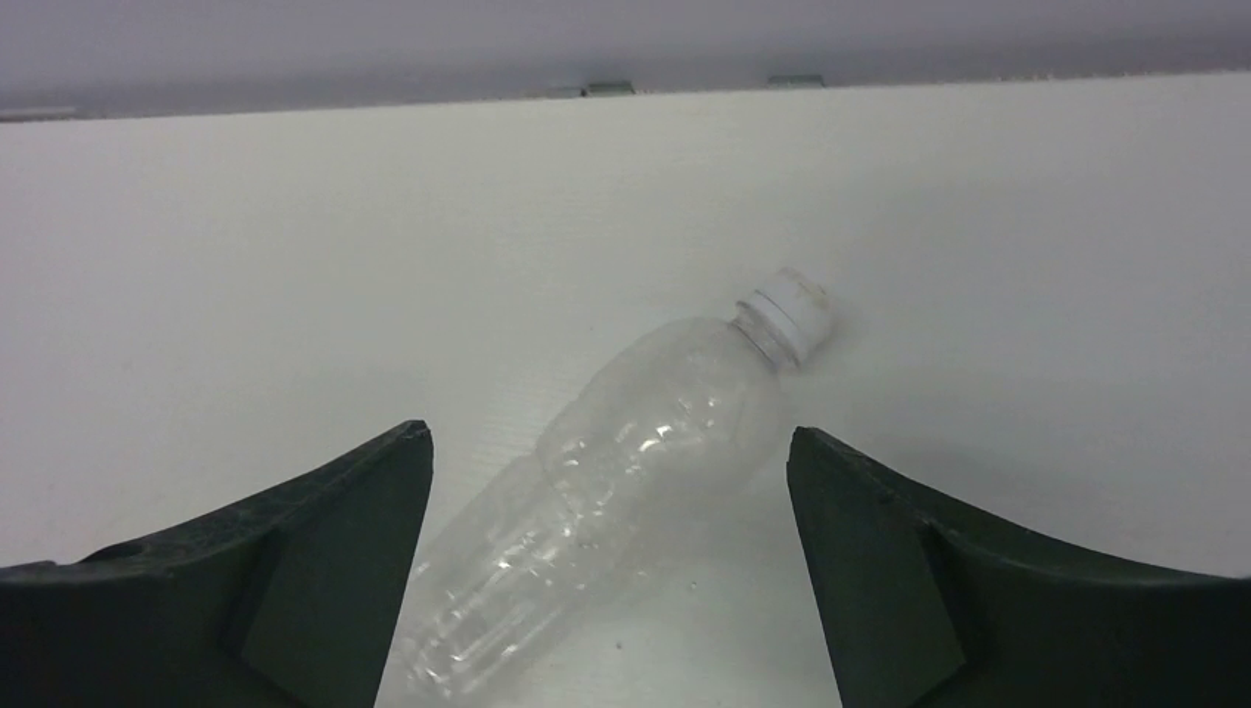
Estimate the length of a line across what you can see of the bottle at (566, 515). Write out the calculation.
Physical size ≈ 24.4 cm
Endpoints: (392, 661), (826, 297)
Size in the image = sqrt((826 - 392)^2 + (661 - 297)^2) = 566 px
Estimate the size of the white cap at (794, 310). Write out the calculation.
Physical size ≈ 3.3 cm
Endpoints: (765, 281), (824, 340)
Size in the image = sqrt((824 - 765)^2 + (340 - 281)^2) = 83 px
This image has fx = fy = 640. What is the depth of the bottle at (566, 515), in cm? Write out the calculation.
Depth = focal length * physical size / size in the image = 640 * 24.4 / 566 = 27.6 cm
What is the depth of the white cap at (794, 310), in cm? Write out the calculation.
Depth = focal length * physical size / size in the image = 640 * 3.3 / 83 = 25.4 cm
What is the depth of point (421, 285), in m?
0.31
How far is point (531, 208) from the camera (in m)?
0.30
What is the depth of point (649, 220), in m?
0.29
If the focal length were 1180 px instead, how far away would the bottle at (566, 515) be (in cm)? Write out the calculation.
Depth = focal length * physical size / size in the image = 1180 * 24.4 / 566 = 50.9 cm
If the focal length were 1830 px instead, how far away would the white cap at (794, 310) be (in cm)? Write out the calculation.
Depth = focal length * physical size / size in the image = 1830 * 3.3 / 83 = 72.8 cm
